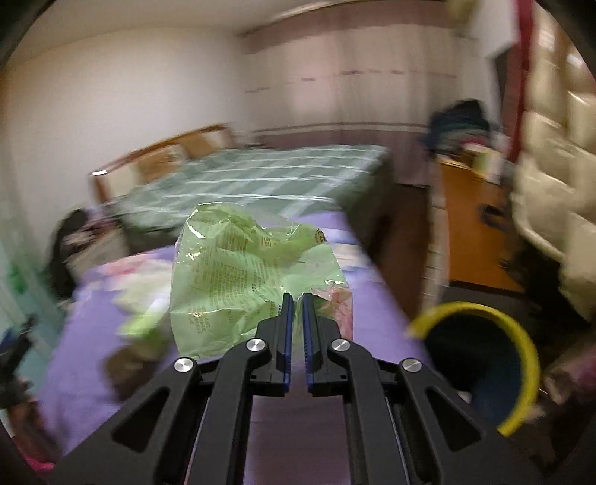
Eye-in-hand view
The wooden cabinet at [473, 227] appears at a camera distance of 2 feet.
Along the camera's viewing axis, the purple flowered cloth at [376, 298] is 1 foot out.
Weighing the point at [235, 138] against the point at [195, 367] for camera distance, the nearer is the point at [195, 367].
